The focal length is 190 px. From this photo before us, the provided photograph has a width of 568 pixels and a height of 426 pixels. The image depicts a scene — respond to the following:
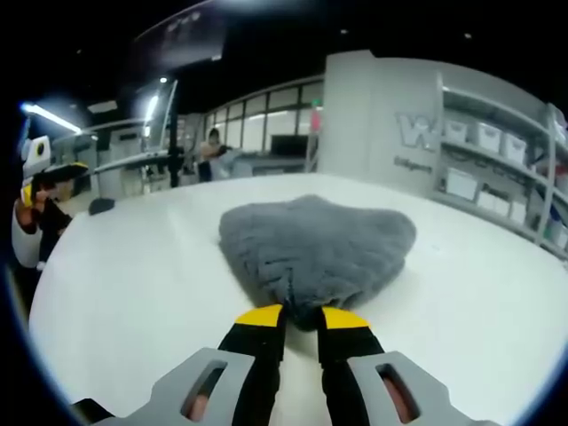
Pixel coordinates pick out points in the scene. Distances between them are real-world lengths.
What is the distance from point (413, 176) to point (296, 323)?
2562 millimetres

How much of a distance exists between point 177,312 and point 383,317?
0.183 metres

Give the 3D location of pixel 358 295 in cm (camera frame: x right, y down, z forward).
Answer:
(5.3, 6.2, 14.4)

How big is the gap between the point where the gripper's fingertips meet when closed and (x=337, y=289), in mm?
20

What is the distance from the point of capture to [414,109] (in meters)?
1.793

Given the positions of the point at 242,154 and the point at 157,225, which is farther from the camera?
the point at 242,154

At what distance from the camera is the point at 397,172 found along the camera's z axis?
220.4cm

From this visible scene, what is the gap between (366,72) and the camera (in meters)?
1.926

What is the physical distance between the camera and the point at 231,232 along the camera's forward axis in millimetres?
217

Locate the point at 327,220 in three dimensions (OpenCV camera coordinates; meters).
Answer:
(0.035, -0.001, 0.211)

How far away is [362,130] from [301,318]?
2.692 metres

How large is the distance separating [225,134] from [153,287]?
19.567 ft

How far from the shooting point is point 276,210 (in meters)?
0.233

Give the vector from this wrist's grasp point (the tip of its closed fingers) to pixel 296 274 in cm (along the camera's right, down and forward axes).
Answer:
(-1.0, -1.3, 1.7)

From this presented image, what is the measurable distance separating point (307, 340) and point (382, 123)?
2738mm

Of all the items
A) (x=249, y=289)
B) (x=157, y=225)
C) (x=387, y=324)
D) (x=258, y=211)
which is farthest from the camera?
(x=157, y=225)

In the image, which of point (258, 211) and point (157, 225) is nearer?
point (258, 211)

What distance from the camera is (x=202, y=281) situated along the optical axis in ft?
0.555

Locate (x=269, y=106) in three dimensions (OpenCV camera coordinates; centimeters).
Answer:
(-63.4, -277.3, 391.2)

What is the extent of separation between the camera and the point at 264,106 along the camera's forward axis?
3.991 m

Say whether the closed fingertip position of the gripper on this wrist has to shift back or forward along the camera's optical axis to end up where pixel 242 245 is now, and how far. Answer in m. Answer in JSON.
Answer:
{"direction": "forward", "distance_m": 0.067}

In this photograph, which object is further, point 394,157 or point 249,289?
point 394,157

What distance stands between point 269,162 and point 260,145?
7.987 ft

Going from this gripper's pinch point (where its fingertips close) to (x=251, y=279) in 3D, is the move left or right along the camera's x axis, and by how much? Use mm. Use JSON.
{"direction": "left", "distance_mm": 55}

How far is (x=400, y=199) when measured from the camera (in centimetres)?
64.0

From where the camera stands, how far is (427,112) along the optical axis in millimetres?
1684

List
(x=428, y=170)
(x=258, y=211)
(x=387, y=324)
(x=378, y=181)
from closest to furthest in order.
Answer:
(x=387, y=324) → (x=258, y=211) → (x=428, y=170) → (x=378, y=181)
